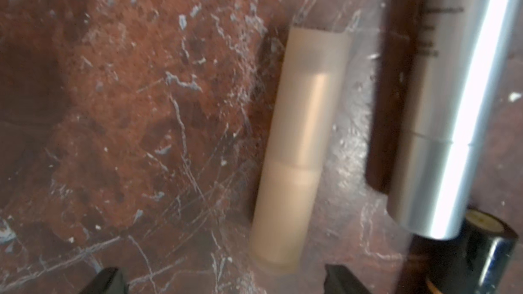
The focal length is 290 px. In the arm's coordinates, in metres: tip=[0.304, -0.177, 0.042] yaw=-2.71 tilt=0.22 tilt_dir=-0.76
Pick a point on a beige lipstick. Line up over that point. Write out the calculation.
Beige lipstick: at (299, 147)
Going straight down, the gripper lands at: (229, 220)
Error right in the image: about 0.025 m
Error up in the image: about 0.039 m
Image right, in the arm's axes = (cos(yaw), sin(yaw)) = (cos(-2.71), sin(-2.71)) = (-0.908, -0.418)
Image up, in the arm's axes = (-sin(yaw), cos(yaw)) = (0.418, -0.908)
Move = error right * image right + error up * image up = 0.025 * (-0.908, -0.418) + 0.039 * (0.418, -0.908) = (-0.006, -0.046) m
Target = tip + move = (0.304, -0.177) + (-0.006, -0.046) = (0.298, -0.223) m
Distance to move = sqrt((-0.006)^2 + (-0.046)^2) = 0.046 m
Lined up already (within 0.02 m)? 0.046 >= 0.02, so no
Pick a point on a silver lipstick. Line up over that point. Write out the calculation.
Silver lipstick: at (451, 111)
Going straight down, the gripper lands at: (229, 220)
Error right in the image: about 0.069 m
Error up in the image: about 0.052 m
Image right, in the arm's axes = (cos(yaw), sin(yaw)) = (cos(-2.71), sin(-2.71)) = (-0.908, -0.418)
Image up, in the arm's axes = (-sin(yaw), cos(yaw)) = (0.418, -0.908)
Move = error right * image right + error up * image up = 0.069 * (-0.908, -0.418) + 0.052 * (0.418, -0.908) = (-0.041, -0.076) m
Target = tip + move = (0.304, -0.177) + (-0.041, -0.076) = (0.263, -0.253) m
Distance to move = sqrt((-0.041)^2 + (-0.076)^2) = 0.086 m
Lined up already (within 0.02 m)? 0.086 >= 0.02, so no
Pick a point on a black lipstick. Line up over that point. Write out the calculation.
Black lipstick: at (464, 290)
Going straight down, the gripper lands at: (229, 220)
Error right in the image: about 0.087 m
Error up in the image: about -0.012 m
Image right, in the arm's axes = (cos(yaw), sin(yaw)) = (cos(-2.71), sin(-2.71)) = (-0.908, -0.418)
Image up, in the arm's axes = (-sin(yaw), cos(yaw)) = (0.418, -0.908)
Move = error right * image right + error up * image up = 0.087 * (-0.908, -0.418) + (-0.012) * (0.418, -0.908) = (-0.084, -0.025) m
Target = tip + move = (0.304, -0.177) + (-0.084, -0.025) = (0.220, -0.202) m
Distance to move = sqrt((-0.084)^2 + (-0.025)^2) = 0.088 m
Lined up already (within 0.02 m)? 0.088 >= 0.02, so no
